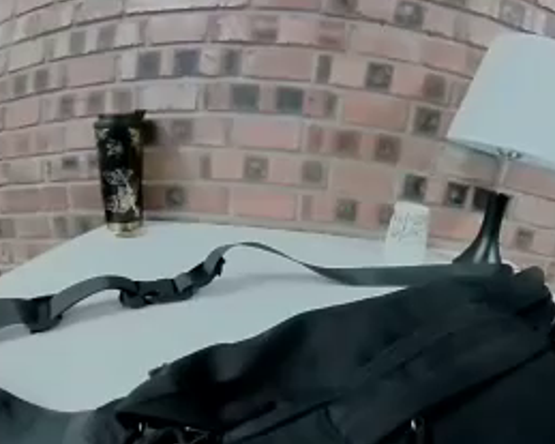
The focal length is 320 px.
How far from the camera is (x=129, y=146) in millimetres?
572

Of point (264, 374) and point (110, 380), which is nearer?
point (264, 374)

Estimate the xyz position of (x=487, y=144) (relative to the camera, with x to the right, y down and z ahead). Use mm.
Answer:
(269, -121, 386)

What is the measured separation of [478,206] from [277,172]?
1.255 ft

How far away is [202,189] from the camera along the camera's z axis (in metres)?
0.65

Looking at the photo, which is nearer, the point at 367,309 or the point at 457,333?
the point at 457,333

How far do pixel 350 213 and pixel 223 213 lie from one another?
237mm

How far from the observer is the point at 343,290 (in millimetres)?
356

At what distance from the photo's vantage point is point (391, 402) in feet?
0.40

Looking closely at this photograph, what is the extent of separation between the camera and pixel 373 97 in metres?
0.56

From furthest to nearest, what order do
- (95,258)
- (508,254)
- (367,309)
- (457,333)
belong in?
(508,254), (95,258), (367,309), (457,333)

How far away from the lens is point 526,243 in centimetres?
53.9

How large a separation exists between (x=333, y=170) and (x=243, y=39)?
0.28 meters

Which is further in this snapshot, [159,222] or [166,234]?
[159,222]

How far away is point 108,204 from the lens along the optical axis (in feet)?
1.93

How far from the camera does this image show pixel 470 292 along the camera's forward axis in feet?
0.70

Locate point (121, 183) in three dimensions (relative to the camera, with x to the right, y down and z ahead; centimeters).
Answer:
(-26.5, -7.3, 58.0)

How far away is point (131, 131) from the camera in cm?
57.0

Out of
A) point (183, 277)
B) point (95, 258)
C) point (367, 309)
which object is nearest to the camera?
point (367, 309)

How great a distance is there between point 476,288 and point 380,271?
0.16m

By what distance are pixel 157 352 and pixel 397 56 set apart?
1.848 feet

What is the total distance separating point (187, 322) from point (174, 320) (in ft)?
0.04

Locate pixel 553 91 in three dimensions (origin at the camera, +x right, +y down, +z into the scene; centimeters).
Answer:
(34.5, -20.7, 34.3)
